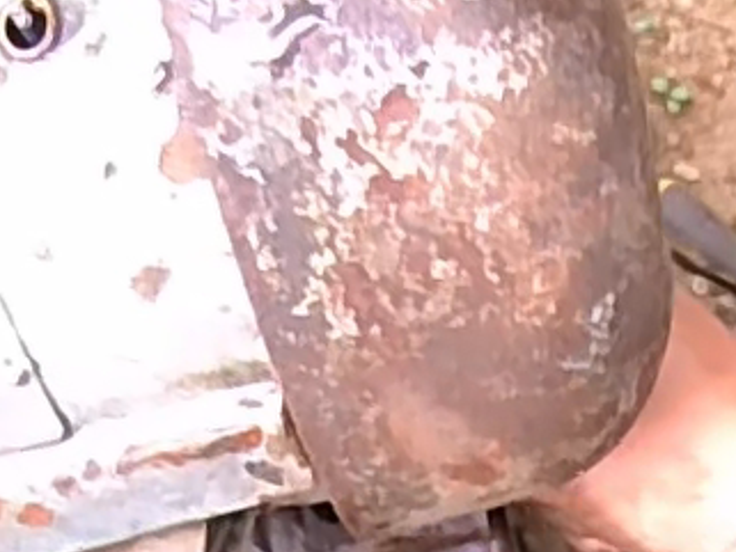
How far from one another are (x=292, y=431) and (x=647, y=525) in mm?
144

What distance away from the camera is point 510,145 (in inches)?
8.02

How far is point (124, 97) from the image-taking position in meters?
0.212

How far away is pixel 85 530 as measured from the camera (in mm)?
234

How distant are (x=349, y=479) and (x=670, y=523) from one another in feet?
0.433

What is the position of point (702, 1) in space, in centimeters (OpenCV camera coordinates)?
(18.6, -15.3, 71.9)

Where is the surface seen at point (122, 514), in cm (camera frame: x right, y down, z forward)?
(-4.2, 4.1, 23.2)

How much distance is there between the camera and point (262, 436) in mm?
225

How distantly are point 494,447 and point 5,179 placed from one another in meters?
0.094

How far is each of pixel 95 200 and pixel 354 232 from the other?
4.2 centimetres

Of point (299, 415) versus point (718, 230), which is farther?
point (718, 230)

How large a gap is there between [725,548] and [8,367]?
0.197 meters

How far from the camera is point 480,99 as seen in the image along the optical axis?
7.96 inches

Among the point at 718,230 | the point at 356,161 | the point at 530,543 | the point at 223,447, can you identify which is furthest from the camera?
the point at 718,230

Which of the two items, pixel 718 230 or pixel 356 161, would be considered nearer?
pixel 356 161

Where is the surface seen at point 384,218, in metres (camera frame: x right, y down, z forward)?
(0.003, -0.009, 0.205)

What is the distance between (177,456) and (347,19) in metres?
0.079

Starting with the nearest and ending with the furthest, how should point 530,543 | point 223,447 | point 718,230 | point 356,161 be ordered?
point 356,161 < point 223,447 < point 530,543 < point 718,230

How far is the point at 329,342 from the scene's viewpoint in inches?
8.37

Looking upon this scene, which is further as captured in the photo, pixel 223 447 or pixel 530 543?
pixel 530 543

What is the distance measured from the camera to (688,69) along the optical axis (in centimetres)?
71.4

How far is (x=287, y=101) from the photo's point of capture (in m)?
0.202

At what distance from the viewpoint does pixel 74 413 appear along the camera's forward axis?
0.741 feet
